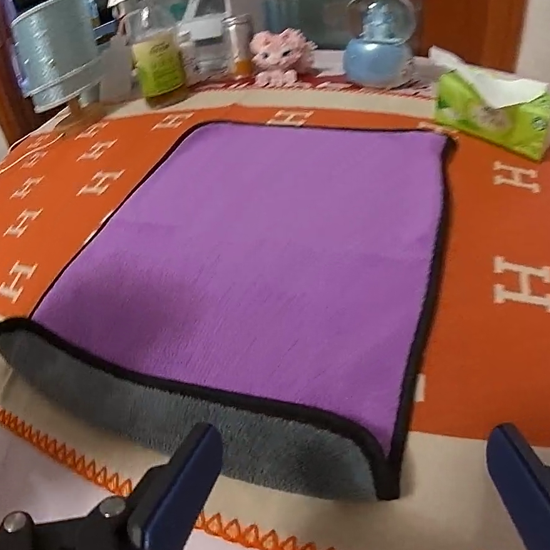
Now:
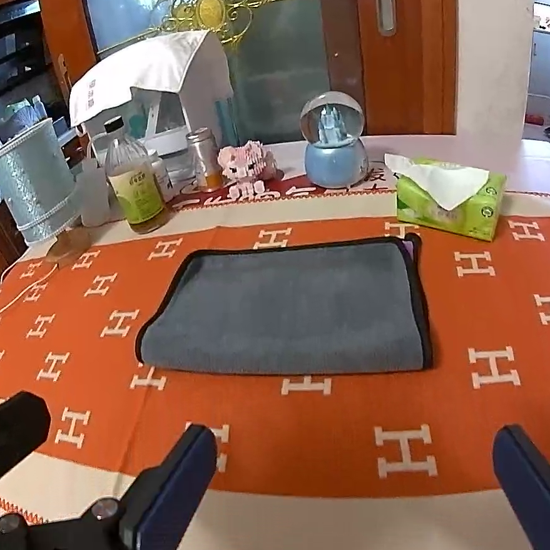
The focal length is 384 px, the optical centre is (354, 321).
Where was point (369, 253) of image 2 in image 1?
[394, 140]
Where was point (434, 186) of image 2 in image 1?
[482, 84]
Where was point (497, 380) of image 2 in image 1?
[526, 300]
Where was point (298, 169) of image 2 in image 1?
[336, 68]
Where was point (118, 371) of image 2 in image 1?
[81, 226]
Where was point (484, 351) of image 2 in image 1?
[515, 264]
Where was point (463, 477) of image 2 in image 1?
[459, 412]
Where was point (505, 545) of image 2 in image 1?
[502, 529]
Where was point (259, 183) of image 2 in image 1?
[291, 73]
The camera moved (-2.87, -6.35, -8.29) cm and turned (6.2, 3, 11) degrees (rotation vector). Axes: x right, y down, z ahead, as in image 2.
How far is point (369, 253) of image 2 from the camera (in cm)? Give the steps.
Match in image 1: (394, 140)
Lens distortion: too large to triangulate
Depth ≈ 44.8 cm
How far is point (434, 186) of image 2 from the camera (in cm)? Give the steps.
Match in image 1: (482, 84)
Lens distortion: too large to triangulate
Depth ≈ 44.2 cm
